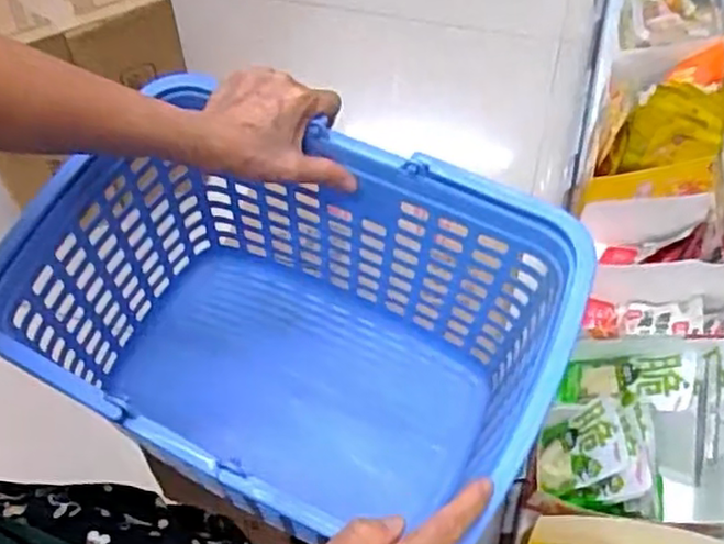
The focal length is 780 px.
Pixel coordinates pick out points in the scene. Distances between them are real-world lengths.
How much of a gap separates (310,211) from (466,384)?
0.218 metres

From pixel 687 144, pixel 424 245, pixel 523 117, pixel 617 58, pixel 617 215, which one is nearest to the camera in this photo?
pixel 424 245

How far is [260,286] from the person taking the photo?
31.06 inches

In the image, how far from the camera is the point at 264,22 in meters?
1.698

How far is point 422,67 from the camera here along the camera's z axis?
66.87 inches

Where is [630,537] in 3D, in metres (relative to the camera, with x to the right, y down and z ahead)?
(0.296, 0.295, 0.881)

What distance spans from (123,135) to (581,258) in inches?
13.03

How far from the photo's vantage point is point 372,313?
0.776 meters

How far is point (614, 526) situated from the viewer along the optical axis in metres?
0.892

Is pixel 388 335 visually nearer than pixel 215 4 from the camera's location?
Yes

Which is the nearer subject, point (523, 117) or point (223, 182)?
point (223, 182)

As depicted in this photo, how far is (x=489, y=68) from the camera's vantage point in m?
1.694

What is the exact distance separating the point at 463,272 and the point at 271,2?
1.210m

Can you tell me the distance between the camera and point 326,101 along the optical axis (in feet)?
2.007

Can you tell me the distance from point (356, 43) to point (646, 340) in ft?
3.352

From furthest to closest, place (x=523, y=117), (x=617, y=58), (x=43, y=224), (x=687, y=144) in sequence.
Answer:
(x=523, y=117), (x=617, y=58), (x=687, y=144), (x=43, y=224)

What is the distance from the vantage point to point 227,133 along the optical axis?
0.591 meters

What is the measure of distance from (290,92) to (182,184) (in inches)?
6.90

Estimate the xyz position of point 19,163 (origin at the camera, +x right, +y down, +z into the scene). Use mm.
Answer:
(-593, -189, 1312)

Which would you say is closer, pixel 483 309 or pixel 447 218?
pixel 447 218

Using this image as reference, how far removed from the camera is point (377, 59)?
5.645 feet

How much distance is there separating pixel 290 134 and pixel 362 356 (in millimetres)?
256

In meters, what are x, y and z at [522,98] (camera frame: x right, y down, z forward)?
(0.335, -0.365, 1.692)
